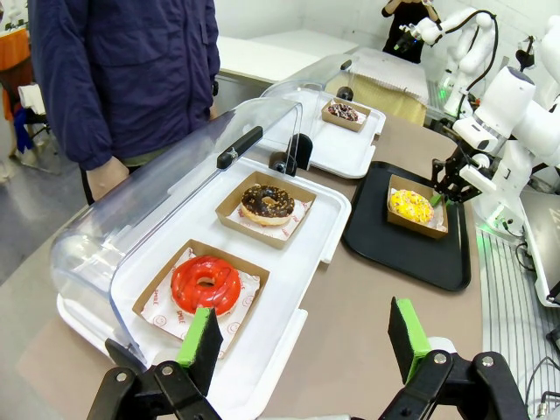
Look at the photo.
Can you tell if the donut at (410, 205) is more than 35 inches away from the camera?
(a) Yes
(b) No
(b) No
Is the point at (35, 175) at a shallower depth than the point at (15, 283)?
(a) No
(b) Yes
(a) No
What's the straight distance from the donut at (410, 205) over to the point at (415, 88)?
(a) 65 inches
(b) 38 inches
(a) 65 inches
what is distance of the point at (415, 88) to the camera
(a) 73 inches
(b) 50 inches
(a) 73 inches
Of the two, the point at (409, 345) and the point at (382, 341), which is closest to the camera?
(a) the point at (382, 341)
(b) the point at (409, 345)
(b) the point at (409, 345)
In terms of distance to the camera, which is greater: the point at (189, 313) or the point at (525, 369)?
(a) the point at (189, 313)
(b) the point at (525, 369)
(b) the point at (525, 369)
